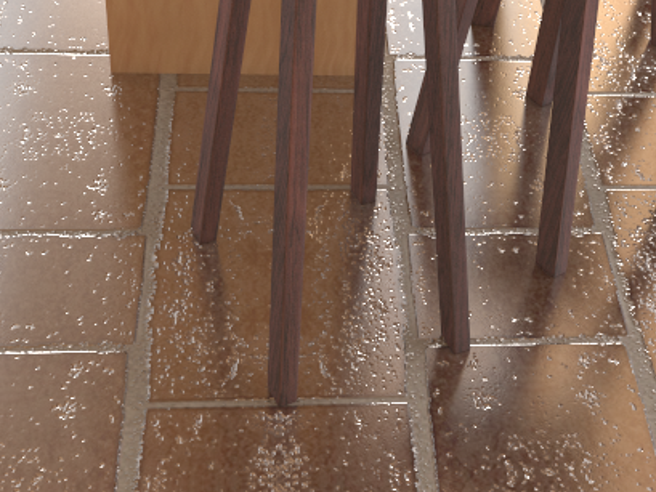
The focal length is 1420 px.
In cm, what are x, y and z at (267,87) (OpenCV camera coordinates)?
(-12, -32, 289)

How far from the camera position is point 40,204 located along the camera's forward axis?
103 inches

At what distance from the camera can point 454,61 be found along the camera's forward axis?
2.03m

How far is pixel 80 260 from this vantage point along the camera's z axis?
250 cm

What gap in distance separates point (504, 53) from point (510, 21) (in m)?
0.13

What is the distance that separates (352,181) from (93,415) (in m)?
0.67

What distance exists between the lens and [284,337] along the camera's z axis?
7.20 feet

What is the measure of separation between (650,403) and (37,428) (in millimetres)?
955

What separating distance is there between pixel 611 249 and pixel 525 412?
432mm

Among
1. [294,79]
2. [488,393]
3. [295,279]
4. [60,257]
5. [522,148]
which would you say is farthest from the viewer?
[522,148]

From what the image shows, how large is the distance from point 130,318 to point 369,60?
0.58 metres

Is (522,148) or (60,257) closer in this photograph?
(60,257)

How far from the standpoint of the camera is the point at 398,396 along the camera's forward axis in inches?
90.2

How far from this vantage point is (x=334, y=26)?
9.31ft

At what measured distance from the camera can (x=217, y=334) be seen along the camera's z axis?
2.38 meters

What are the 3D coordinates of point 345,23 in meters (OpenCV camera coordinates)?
(0.03, -0.45, 2.84)

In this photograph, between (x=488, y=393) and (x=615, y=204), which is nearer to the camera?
(x=488, y=393)

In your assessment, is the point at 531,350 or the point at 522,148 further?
the point at 522,148

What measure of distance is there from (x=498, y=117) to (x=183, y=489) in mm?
1066

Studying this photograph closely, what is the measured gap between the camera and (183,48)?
287 centimetres

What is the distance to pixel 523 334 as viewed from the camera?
7.86 feet

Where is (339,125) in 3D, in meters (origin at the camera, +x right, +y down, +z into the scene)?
(0.02, -0.24, 2.80)

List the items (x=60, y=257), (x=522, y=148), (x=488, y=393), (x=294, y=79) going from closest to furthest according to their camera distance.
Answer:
(x=294, y=79)
(x=488, y=393)
(x=60, y=257)
(x=522, y=148)
